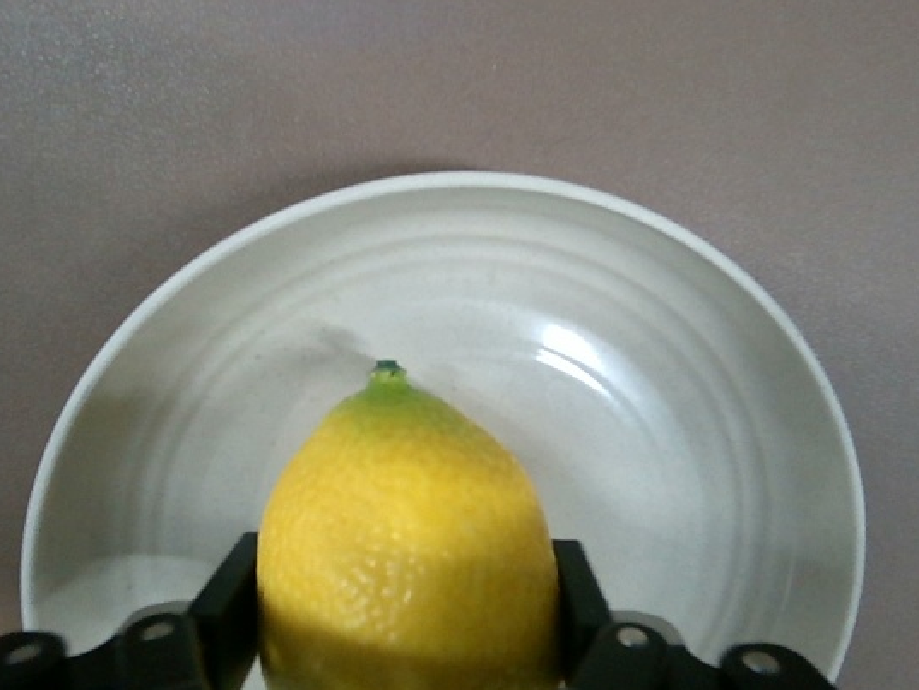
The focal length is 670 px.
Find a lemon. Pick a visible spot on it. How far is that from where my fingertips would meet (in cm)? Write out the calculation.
Where the fingertips would meet: pixel (412, 585), depth ≈ 16.4 cm
Lemon: pixel (408, 582), depth ≈ 11.4 cm
Ahead = object depth - fingertip depth = 11.4 - 16.4 = -5.0 cm
Right of the fingertips ≈ 0.2 cm
Down from the fingertips ≈ -1.9 cm
Straight-line distance = √(ahead² + right² + down²) = √((-5.0)² + 0.2² + (-1.9)²) = 5.4 cm
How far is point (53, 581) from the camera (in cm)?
14.6
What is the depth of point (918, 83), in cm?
16.8
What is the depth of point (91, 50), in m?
0.149
